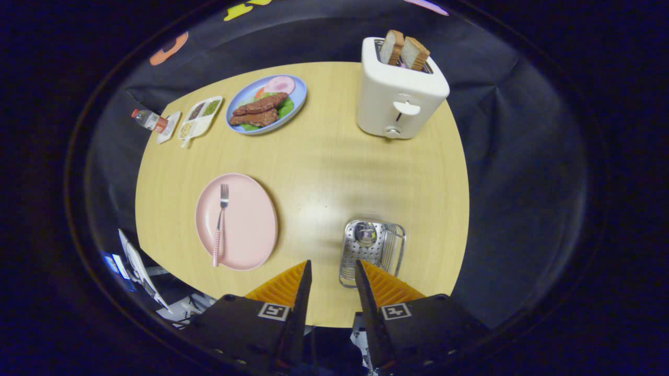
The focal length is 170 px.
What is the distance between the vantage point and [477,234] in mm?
446

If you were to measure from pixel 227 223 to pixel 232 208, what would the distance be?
4.0 centimetres

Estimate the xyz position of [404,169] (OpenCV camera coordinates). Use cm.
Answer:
(12.9, -5.0, 31.5)

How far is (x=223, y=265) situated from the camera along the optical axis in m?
0.244

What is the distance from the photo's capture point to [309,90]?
1.140 ft

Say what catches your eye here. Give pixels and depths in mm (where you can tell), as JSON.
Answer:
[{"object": "desk", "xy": [324, 172], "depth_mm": 314}, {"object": "wire holder", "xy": [372, 250]}, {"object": "fork", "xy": [220, 224], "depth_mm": 282}, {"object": "pink plate", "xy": [251, 219], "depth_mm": 287}]

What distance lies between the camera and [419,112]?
212 mm

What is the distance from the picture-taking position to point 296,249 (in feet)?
0.923

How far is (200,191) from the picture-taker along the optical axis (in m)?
0.301

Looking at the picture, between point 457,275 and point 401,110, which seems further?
point 457,275

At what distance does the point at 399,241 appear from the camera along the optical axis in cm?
28.4

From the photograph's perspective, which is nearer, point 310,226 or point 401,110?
point 401,110

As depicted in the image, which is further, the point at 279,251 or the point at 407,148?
the point at 407,148

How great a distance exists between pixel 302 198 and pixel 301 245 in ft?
0.319

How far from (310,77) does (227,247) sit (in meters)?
0.523

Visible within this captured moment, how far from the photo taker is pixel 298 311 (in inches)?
2.62

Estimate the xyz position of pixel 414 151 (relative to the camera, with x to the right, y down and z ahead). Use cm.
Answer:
(15.9, -9.8, 32.3)

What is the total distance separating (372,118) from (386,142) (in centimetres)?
8.0
